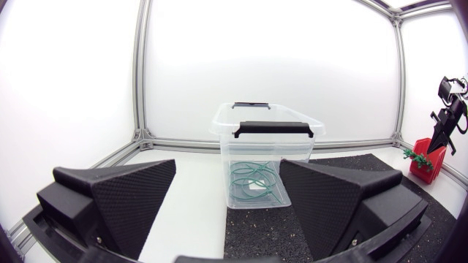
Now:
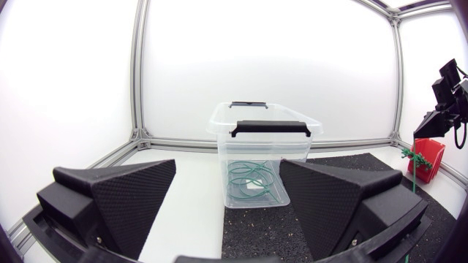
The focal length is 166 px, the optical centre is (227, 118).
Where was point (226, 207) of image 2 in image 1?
[228, 208]
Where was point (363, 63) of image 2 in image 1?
[365, 64]
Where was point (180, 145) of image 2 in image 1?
[182, 145]
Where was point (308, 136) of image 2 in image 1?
[310, 137]
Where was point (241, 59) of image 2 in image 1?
[244, 60]
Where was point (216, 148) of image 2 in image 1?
[218, 149]
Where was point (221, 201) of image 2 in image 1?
[224, 201]
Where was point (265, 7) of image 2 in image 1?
[267, 8]
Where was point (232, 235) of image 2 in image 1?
[234, 236]
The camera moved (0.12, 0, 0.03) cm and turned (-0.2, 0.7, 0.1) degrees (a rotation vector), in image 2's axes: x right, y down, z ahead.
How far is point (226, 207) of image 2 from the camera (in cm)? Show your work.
Same point in image 1: (228, 208)
Lens distortion: too large to triangulate
Depth ~ 29.3 cm
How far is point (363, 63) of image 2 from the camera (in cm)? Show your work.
Same point in image 1: (365, 64)
Lens distortion: too large to triangulate
Depth ~ 55.2 cm
